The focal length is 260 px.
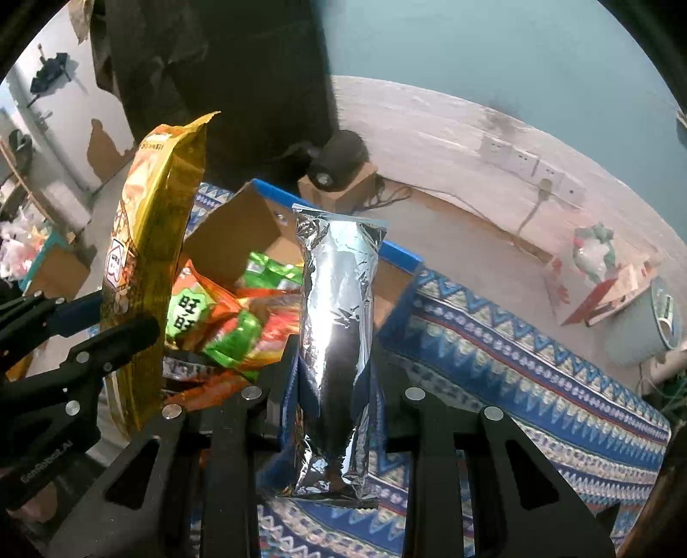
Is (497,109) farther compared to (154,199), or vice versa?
(497,109)

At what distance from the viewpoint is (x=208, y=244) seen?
292 millimetres

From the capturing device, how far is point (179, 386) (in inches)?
8.72

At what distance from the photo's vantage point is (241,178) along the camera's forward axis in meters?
0.673

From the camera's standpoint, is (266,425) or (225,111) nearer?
(266,425)

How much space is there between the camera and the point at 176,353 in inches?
9.23

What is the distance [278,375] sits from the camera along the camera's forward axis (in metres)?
0.088

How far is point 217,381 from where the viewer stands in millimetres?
238

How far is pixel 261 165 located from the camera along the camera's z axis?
69.7cm

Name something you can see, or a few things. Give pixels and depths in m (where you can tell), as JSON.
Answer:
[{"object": "yellow packet", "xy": [150, 266], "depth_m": 0.105}, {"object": "box", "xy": [241, 232], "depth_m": 0.325}, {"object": "pale bucket", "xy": [644, 326]}, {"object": "blue patterned tablecloth", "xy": [515, 369], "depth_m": 0.242}, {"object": "long silver foil packet", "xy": [337, 301], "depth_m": 0.106}]

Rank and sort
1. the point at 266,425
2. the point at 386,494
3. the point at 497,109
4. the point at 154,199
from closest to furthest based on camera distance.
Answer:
the point at 266,425, the point at 154,199, the point at 386,494, the point at 497,109

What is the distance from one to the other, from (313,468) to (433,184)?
900mm

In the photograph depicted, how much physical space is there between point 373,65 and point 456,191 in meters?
0.478

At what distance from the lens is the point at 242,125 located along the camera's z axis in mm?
567

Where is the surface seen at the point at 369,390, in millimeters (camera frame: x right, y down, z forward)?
(14, 43, 95)

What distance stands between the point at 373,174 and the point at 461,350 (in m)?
0.751

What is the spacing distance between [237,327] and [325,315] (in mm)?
162

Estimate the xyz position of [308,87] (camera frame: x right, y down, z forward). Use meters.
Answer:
(-0.071, -0.567, 0.641)
